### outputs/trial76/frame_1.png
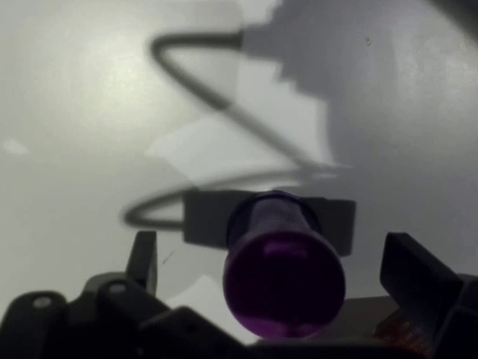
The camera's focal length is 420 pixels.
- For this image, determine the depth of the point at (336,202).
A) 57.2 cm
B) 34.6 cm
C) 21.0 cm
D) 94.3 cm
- C
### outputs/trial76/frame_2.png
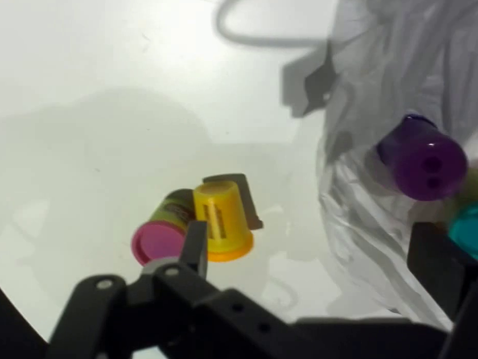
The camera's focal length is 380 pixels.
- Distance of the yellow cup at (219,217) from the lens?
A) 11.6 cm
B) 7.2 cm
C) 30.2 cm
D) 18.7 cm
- C
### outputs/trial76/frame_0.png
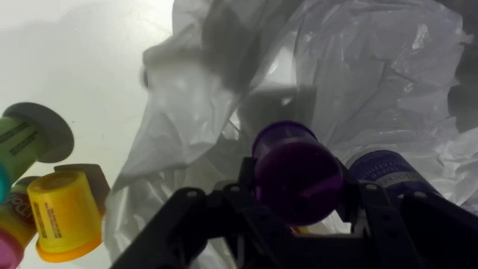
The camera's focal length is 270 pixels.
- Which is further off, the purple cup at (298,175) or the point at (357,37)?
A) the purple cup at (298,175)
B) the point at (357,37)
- B
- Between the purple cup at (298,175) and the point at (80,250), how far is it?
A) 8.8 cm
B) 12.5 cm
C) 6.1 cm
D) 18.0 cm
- D
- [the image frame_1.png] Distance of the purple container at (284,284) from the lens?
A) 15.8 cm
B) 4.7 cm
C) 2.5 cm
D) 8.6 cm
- A
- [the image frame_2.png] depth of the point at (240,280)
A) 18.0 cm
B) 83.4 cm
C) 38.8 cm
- C
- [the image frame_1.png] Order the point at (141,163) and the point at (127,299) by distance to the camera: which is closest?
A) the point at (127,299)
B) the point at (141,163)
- A
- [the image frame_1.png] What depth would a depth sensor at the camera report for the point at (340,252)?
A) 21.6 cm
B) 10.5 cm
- A
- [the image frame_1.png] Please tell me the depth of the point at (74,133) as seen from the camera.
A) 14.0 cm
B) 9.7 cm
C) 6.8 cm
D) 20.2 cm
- D
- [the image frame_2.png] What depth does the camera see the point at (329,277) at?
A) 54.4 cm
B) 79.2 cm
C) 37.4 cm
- C
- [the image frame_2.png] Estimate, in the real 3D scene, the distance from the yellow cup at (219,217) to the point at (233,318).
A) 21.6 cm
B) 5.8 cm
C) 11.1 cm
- A
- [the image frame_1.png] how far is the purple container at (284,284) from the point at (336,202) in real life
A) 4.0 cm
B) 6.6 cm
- B
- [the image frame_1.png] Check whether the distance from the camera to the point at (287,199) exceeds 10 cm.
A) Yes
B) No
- A
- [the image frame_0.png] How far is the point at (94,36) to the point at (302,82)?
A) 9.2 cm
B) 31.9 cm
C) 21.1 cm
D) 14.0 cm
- D
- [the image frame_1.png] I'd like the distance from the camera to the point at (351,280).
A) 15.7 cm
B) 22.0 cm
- B
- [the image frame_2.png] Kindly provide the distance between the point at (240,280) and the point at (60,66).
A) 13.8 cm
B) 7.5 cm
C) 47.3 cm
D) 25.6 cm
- D
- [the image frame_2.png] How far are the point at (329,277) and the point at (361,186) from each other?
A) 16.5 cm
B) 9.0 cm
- A
